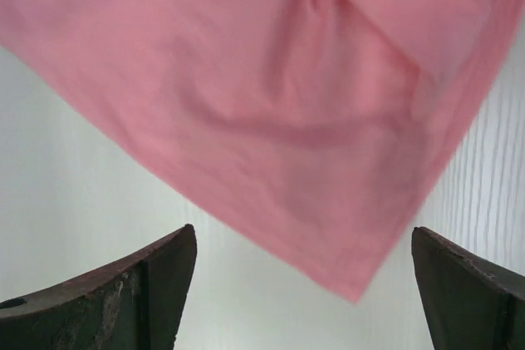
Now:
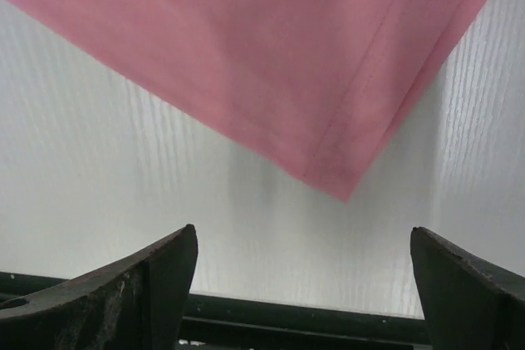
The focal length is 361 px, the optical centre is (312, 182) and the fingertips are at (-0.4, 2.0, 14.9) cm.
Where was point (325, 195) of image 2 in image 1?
[334, 297]
